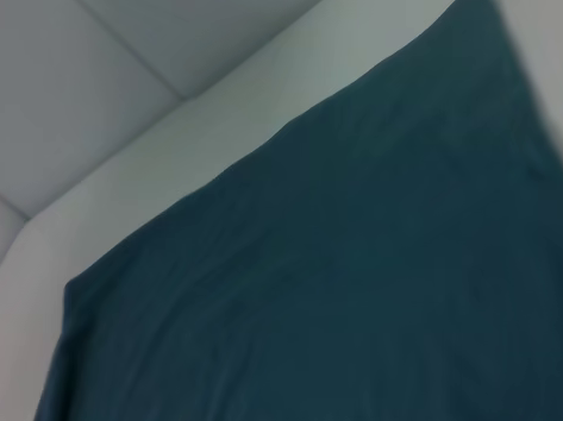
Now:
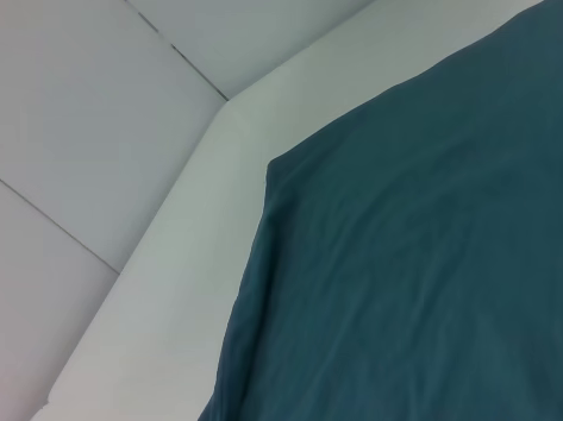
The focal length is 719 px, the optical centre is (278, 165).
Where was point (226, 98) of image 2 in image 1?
[28, 217]
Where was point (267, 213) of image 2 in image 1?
[62, 340]
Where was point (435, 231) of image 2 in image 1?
[219, 341]
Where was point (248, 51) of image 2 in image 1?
[46, 169]
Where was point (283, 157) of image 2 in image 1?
[82, 276]
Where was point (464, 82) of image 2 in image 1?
[245, 189]
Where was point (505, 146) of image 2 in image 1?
[278, 250]
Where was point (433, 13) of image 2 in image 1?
[219, 124]
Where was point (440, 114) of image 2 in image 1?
[225, 222]
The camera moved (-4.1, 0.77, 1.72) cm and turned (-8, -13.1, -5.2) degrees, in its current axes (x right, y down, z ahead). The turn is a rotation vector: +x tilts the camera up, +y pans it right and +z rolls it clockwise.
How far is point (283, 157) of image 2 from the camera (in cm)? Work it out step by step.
Match in image 1: (82, 276)
Lens distortion: small
With the camera's turn undone = (82, 276) rotated by (8, 13.1, 5.2) degrees = (248, 162)
Disparity in x = 248 - 283 = -35 px
Pixels from centre = 248 - 278 = -30 px
Depth = (focal length × move right - pixels from centre × move ahead) / disparity = (719 × (-4.1) - (-30) × 1.72) / (-35) = (-2947.9 - (-51.6)) / (-35) = -2896.3 / (-35) = 82.8 cm
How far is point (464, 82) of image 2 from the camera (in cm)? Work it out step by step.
Match in image 1: (245, 189)
Lens distortion: small
With the camera's turn undone = (245, 189) rotated by (8, 13.1, 5.2) degrees = (414, 92)
Disparity in x = 414 - 464 = -50 px
Pixels from centre = 414 - 278 = 136 px
Depth = (focal length × move right - pixels from centre × move ahead) / disparity = (719 × (-4.1) - 136 × 1.72) / (-50) = (-2947.9 - 233.92) / (-50) = -3181.82 / (-50) = 63.6 cm
